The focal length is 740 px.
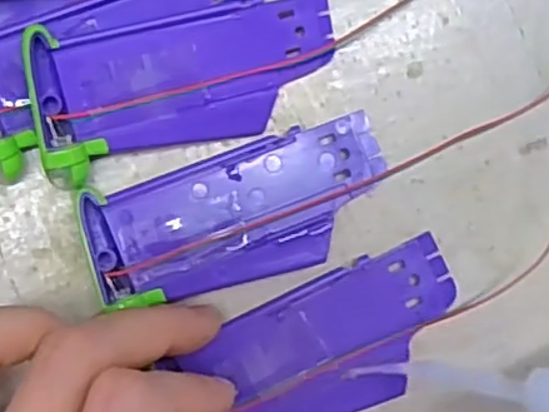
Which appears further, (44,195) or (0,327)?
(44,195)

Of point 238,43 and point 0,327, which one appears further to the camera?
point 238,43

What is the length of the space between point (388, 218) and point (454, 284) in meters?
0.027

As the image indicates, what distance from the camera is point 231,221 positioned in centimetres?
21.5

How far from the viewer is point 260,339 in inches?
8.44

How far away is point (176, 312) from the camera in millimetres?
198

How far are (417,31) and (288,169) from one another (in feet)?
0.197

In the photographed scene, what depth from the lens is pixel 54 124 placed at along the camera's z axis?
0.196m

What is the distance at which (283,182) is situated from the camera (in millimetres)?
219

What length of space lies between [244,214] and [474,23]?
0.094 m

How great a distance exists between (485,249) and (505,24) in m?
0.070

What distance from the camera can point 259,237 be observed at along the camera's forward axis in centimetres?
21.6

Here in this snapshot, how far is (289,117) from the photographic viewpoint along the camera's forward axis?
22.3cm

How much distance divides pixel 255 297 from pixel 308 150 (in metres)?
0.046

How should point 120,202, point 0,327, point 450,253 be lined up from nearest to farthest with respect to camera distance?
point 0,327, point 120,202, point 450,253

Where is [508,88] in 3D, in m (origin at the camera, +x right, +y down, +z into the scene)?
(0.072, -0.037, 0.236)

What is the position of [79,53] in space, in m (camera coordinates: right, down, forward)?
(-0.054, -0.042, 0.196)

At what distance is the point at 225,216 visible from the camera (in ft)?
0.704

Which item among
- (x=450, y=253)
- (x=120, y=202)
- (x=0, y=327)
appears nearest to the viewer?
(x=0, y=327)

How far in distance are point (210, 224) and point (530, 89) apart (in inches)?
4.26

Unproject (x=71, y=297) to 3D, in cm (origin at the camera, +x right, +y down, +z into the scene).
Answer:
(-5.8, 2.6, 21.0)

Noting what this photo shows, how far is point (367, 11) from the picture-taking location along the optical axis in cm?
22.7

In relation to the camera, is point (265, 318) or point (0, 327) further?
point (265, 318)
